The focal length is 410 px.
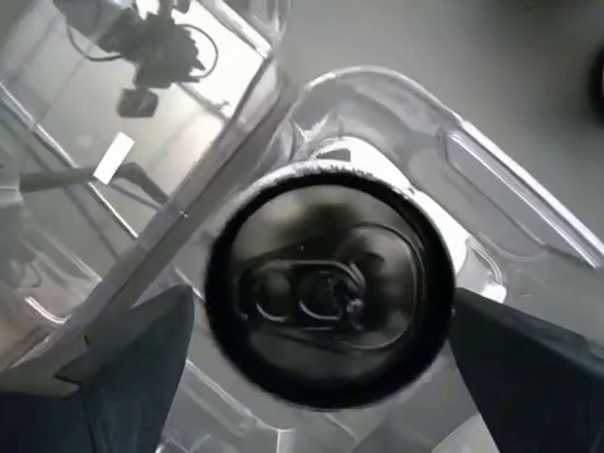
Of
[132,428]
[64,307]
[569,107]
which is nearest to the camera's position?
[132,428]

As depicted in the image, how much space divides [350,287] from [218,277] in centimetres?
2.9

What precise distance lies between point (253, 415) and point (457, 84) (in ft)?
0.788

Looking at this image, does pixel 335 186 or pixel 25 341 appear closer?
pixel 335 186

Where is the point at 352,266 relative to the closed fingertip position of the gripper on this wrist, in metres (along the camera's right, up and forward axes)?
(0.006, 0.011, -0.022)

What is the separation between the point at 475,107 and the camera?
0.235m

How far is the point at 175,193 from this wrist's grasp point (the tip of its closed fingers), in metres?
0.168

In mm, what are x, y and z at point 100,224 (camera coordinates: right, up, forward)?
(-130, 1, 255)

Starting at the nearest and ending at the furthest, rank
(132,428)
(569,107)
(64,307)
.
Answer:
1. (132,428)
2. (569,107)
3. (64,307)

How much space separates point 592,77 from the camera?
0.230 m

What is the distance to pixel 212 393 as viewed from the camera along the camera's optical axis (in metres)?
0.267

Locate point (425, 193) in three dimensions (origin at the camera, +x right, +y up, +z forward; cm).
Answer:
(7.2, 2.0, 24.2)

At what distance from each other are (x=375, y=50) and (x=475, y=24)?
0.055 m

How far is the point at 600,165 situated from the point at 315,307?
22.7cm

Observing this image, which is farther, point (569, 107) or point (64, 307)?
point (64, 307)

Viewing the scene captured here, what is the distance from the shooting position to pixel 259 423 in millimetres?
268

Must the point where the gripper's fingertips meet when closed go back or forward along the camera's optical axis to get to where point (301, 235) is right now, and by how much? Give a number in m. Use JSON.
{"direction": "back", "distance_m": 0.023}

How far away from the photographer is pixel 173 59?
0.787ft

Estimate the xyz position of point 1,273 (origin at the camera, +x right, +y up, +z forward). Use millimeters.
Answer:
(-204, -32, 264)

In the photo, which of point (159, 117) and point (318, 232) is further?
point (159, 117)

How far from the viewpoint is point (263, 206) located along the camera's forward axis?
0.284 feet

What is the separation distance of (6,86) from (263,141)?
6.62 inches

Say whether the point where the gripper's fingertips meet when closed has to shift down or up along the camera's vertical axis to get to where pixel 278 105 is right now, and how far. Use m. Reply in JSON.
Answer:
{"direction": "up", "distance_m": 0.091}

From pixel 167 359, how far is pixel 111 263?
0.646ft

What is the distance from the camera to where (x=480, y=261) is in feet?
0.807

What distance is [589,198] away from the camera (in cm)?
23.8

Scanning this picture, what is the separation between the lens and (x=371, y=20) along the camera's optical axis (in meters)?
0.232
